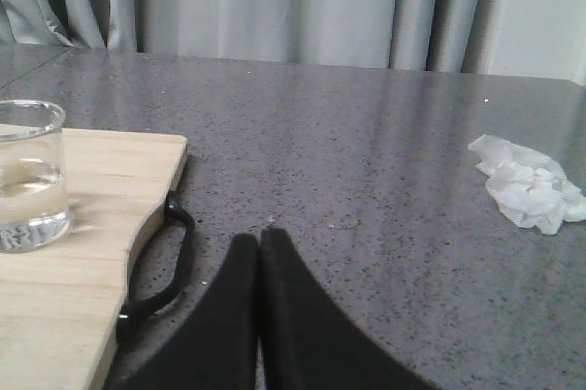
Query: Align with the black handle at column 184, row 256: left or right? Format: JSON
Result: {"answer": "left"}
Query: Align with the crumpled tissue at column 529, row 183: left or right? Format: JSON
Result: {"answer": "right"}
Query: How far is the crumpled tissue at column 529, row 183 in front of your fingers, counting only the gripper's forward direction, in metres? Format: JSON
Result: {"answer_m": 0.205}
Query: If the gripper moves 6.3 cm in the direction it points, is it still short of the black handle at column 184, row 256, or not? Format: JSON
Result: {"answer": true}
